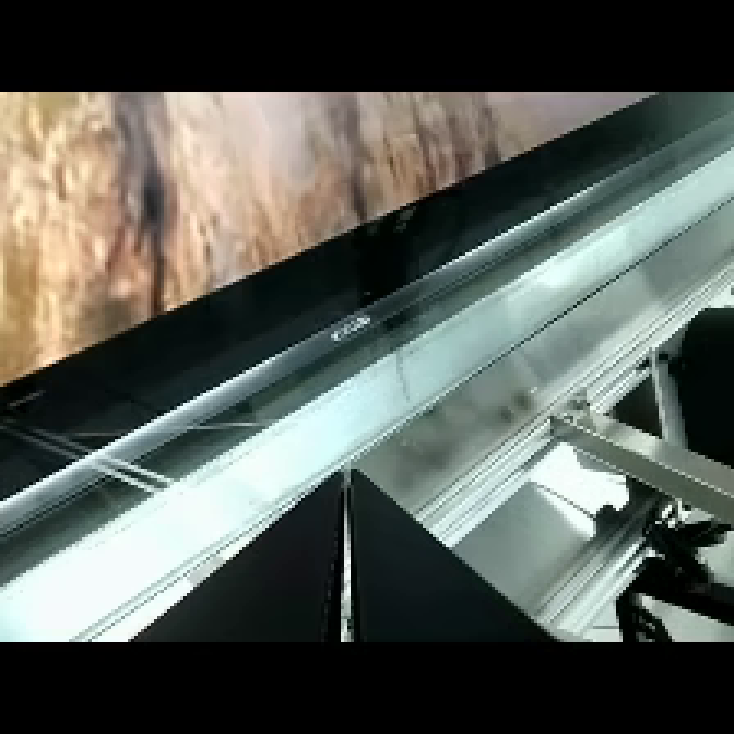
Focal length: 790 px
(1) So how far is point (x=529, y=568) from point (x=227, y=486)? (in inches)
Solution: Straight line: 10.1 in.
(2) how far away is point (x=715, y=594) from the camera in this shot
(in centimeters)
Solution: Roughly 55.4 cm.
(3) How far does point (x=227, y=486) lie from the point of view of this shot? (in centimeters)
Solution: The depth is 34.7 cm.
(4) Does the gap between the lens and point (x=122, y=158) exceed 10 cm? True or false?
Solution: true
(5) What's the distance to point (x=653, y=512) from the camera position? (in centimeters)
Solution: Close to 59.2 cm.
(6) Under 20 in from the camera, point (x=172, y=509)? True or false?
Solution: true
